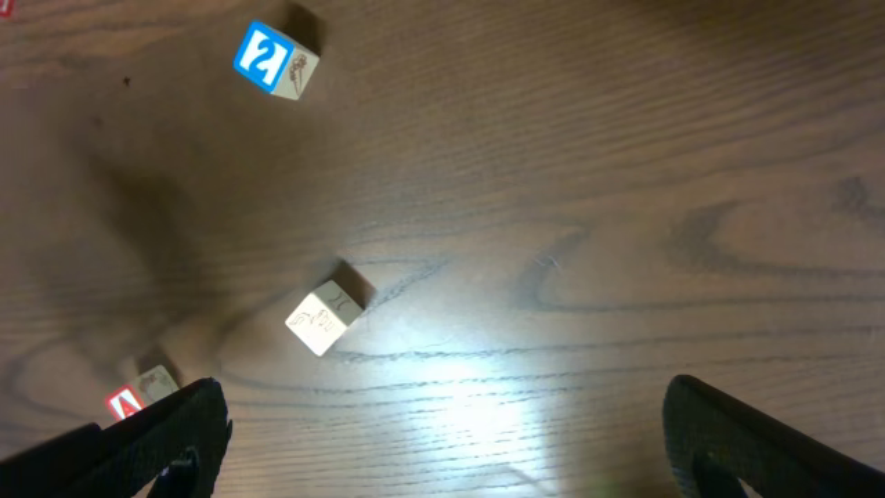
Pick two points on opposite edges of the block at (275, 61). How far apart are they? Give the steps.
True size ≈ 3.1 cm
Opposite edges: (262, 89), (287, 38)
Size in the image = √((287 − 262)² + (89 − 38)²) = 57 px
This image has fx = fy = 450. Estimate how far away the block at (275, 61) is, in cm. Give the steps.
Distance from the camera = focal length × true size ÷ size in the image = 450 × 3.1 ÷ 57 = 24.5 cm
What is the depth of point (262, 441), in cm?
33.3
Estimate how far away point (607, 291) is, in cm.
26.0
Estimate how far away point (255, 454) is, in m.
0.336
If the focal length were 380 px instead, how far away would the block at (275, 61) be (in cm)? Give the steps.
Distance from the camera = focal length × true size ÷ size in the image = 380 × 3.1 ÷ 57 = 20.7 cm
